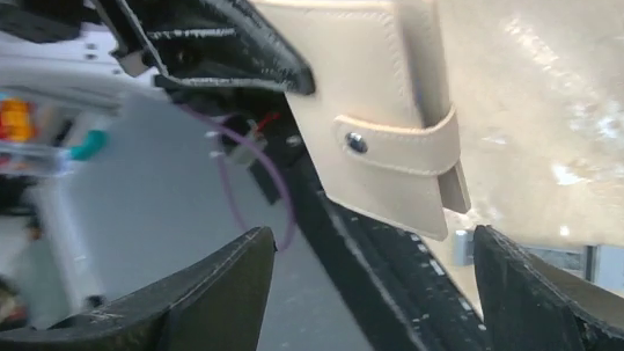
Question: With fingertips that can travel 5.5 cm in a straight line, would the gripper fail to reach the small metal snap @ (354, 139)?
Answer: No.

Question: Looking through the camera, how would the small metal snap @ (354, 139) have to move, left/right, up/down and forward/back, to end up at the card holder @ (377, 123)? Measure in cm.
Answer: Right 0.9 cm, up 0.5 cm and back 0.9 cm.

